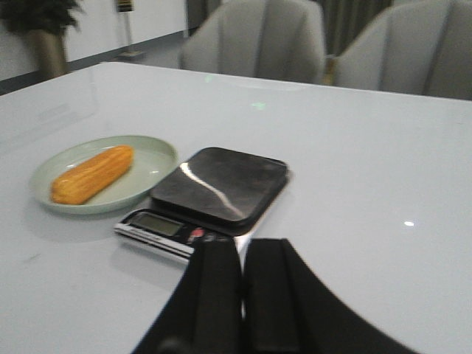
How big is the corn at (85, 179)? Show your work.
Physical span ~ 13.2 cm
Edges: (53, 201), (132, 148)
Span in the image = sqrt((132 - 53)**2 + (201 - 148)**2) = 95 px
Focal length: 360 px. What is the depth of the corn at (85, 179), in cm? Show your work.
Depth = focal length * physical span / span in the image = 360 * 13.2 / 95 = 50.0 cm
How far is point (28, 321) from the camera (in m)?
0.330
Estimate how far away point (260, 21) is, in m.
1.220
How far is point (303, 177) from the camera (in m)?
0.520
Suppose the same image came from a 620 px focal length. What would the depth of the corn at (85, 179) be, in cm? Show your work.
Depth = focal length * physical span / span in the image = 620 * 13.2 / 95 = 86.1 cm
